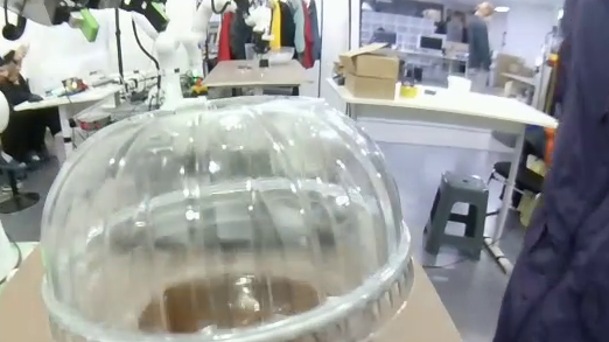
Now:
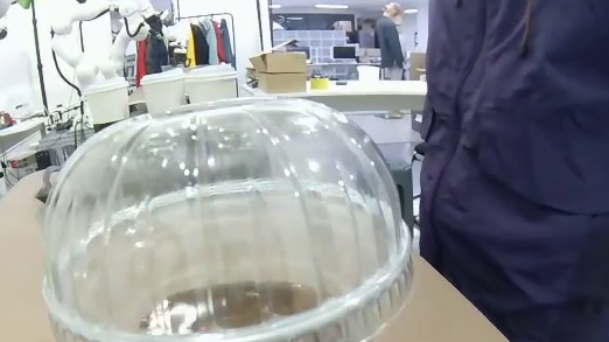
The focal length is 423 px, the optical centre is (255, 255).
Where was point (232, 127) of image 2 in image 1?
moved
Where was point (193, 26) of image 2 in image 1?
[280, 3]
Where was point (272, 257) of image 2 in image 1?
moved
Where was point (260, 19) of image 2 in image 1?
[351, 4]
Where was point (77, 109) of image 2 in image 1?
[154, 80]
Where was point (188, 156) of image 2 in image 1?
moved
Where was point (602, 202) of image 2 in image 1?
out of view
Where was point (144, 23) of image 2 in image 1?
[230, 2]
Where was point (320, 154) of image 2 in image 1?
moved
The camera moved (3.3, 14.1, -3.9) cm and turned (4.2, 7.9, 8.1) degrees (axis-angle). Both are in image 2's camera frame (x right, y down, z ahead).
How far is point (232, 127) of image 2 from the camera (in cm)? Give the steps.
In image 1: it moved, so can't triangulate
Depth by eye ≈ 8.7 cm
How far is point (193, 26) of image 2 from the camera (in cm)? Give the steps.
In image 1: (280, 3)
Lens distortion: too large to triangulate
Depth by eye ≈ 376.7 cm
